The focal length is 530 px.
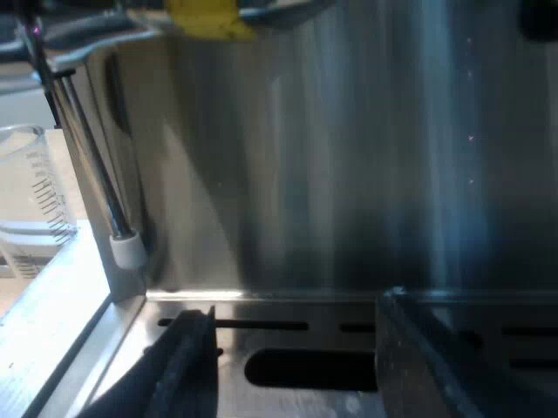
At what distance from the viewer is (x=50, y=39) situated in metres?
0.122

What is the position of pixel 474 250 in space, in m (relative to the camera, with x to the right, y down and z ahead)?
(0.074, 0.013, 0.211)

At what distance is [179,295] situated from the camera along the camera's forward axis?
9.74 inches

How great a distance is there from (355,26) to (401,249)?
3.53 inches

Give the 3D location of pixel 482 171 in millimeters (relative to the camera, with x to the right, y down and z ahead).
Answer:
(71, -17, 194)

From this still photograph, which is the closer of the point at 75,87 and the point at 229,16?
the point at 229,16

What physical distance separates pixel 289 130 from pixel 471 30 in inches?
2.73

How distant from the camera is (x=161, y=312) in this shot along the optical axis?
0.789 feet

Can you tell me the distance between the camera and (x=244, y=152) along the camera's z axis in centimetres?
20.7

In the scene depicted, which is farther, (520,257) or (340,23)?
(520,257)

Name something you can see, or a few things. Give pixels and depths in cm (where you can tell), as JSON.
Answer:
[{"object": "steam wand", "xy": [96, 174], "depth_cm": 21.6}, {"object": "measuring glass", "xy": [30, 192]}]

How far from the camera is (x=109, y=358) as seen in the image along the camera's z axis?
0.730 feet

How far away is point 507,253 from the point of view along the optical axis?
0.687 feet

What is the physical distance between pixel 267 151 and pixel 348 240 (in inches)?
1.99

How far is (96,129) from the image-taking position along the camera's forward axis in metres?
0.208

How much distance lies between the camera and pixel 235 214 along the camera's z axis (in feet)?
0.731

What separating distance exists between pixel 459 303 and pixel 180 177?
0.410ft

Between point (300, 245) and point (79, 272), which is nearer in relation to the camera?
point (300, 245)
